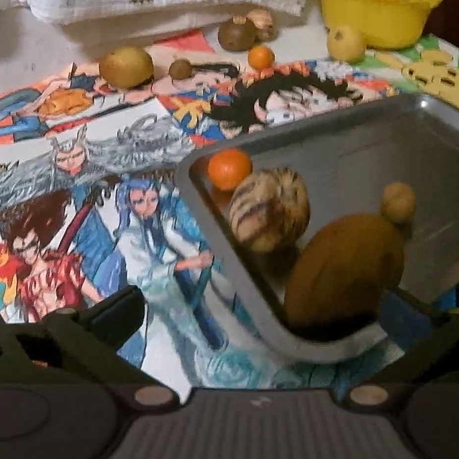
For the striped tan-and-brown round fruit located at (x=270, y=206), is its width over 2 centimeters? Answer in JSON.
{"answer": true}
Measure how far the striped tan-and-brown round fruit located at (x=270, y=206) and the metal tray located at (x=412, y=139) are from each other. I need it in cm. Answer in JSON.
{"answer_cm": 20.4}
Work out how far the small brown round fruit located at (x=237, y=34) is from the camera's viewpoint. I need it in cm. Answer in JSON.
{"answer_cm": 48.2}
